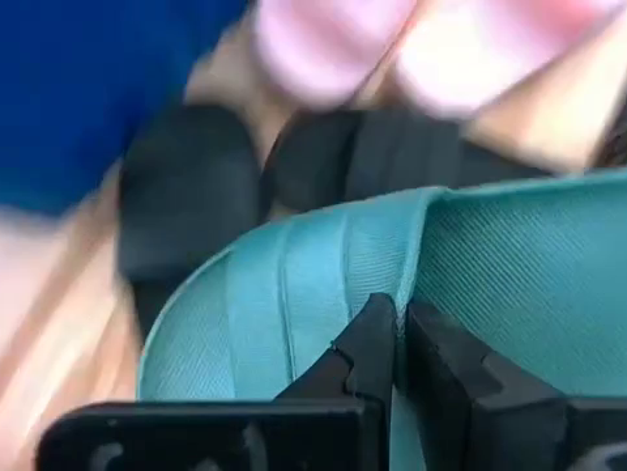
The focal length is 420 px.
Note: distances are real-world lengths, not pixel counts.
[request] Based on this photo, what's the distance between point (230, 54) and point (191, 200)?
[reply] 5.0 inches
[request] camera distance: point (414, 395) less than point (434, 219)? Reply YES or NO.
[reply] YES
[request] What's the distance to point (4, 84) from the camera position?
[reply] 7.7 inches
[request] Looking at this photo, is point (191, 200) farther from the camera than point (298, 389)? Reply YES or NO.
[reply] YES
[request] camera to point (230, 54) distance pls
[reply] 12.5 inches
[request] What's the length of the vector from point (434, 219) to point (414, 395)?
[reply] 2.3 inches
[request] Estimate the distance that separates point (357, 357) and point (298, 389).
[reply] 0.5 inches
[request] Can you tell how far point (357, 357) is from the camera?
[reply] 2.8 inches
